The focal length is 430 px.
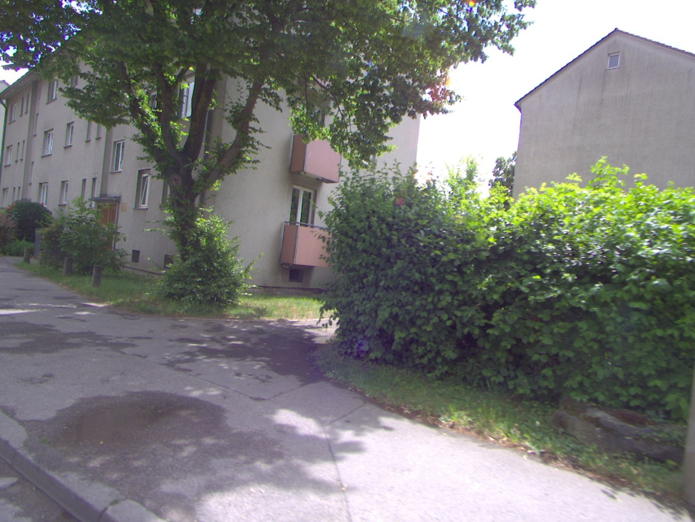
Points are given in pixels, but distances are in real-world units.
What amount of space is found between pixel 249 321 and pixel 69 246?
21.8ft

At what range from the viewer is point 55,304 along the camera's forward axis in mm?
7925

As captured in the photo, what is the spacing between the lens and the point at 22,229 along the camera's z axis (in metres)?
19.0

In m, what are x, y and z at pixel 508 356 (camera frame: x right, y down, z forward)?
(1.88, 1.06, 4.84)

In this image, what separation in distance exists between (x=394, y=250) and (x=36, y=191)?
83.3ft

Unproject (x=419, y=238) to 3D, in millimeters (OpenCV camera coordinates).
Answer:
(869, -257, 5064)

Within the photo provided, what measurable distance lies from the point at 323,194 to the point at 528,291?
10493 mm

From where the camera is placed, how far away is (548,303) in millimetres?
4620

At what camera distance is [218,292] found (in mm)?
8628

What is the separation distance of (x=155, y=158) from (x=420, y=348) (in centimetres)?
663

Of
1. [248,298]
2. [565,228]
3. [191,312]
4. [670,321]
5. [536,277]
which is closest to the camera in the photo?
[670,321]

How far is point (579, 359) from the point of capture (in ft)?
14.1

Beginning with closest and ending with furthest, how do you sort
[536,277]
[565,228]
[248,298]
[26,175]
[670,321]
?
[670,321] → [536,277] → [565,228] → [248,298] → [26,175]

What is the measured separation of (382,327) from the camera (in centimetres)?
536

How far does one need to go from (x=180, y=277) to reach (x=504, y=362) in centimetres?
670

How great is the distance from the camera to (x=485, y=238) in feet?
15.6

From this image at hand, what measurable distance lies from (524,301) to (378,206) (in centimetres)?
217

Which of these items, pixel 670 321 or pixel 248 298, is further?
pixel 248 298

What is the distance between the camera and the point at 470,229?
5.32 m

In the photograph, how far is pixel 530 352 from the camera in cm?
465

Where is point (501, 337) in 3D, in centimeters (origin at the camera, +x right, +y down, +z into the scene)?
(174, 83, 470)

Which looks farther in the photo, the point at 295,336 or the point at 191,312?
the point at 191,312

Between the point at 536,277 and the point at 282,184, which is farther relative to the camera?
the point at 282,184
